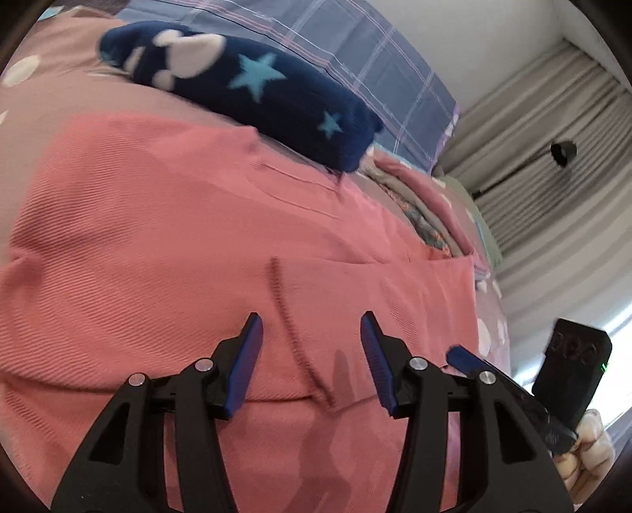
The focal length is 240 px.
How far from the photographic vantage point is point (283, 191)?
0.19 meters

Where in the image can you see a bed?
(59, 99)

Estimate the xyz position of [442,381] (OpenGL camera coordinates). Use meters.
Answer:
(0.044, -0.042, -0.065)

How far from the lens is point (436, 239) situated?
0.35 m

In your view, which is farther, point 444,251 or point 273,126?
point 444,251

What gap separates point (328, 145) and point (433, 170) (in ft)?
4.36

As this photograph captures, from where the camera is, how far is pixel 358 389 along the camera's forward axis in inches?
5.32

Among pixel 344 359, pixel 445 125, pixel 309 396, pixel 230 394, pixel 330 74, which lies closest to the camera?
pixel 230 394

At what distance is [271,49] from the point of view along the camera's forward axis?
18.4cm

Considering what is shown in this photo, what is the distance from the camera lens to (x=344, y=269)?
0.18 meters

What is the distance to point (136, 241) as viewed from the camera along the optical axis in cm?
9.4

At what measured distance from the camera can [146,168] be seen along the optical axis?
0.12m

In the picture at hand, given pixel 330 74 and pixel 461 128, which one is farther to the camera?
pixel 461 128

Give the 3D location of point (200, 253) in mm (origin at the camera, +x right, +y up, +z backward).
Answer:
(-60, 1, -118)

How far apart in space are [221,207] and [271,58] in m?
0.17

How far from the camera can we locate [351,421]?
12.3 centimetres

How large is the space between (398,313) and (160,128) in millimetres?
243
